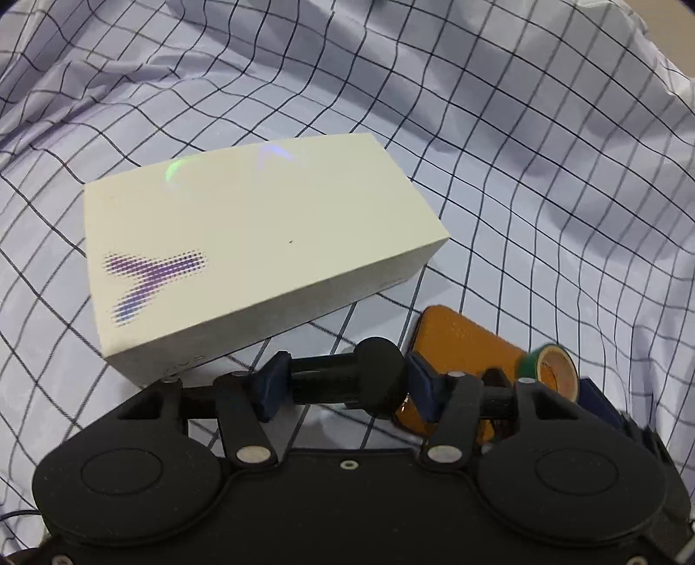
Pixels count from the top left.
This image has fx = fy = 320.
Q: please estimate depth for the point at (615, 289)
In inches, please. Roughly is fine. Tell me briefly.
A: Its depth is about 11 inches.
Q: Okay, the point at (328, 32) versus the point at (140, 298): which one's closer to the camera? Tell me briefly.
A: The closer one is the point at (140, 298).
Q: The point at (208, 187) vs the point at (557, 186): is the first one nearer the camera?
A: yep
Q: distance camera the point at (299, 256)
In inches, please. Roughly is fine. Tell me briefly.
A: About 5 inches.
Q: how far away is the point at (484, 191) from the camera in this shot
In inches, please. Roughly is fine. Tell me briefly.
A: Roughly 12 inches from the viewpoint.
